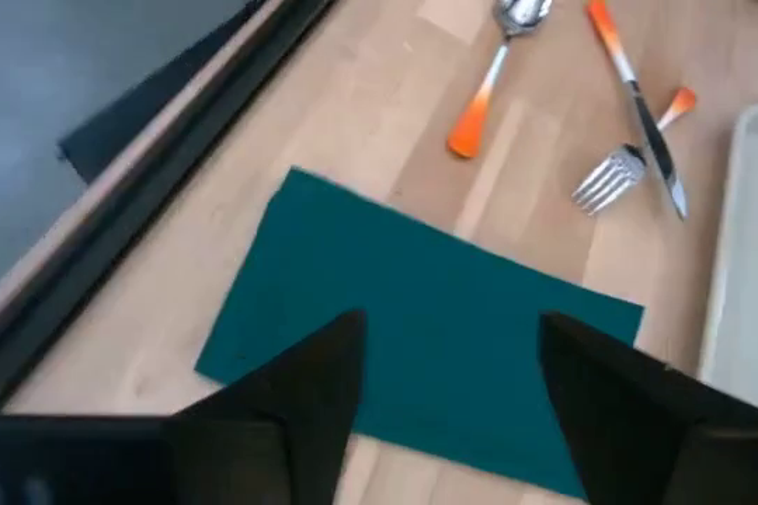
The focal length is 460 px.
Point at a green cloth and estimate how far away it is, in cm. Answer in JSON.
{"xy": [341, 254], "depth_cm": 25.6}
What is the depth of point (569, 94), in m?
0.37
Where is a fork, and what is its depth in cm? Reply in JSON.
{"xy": [616, 174], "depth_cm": 33.0}
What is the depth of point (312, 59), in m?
0.31
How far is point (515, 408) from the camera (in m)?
0.26
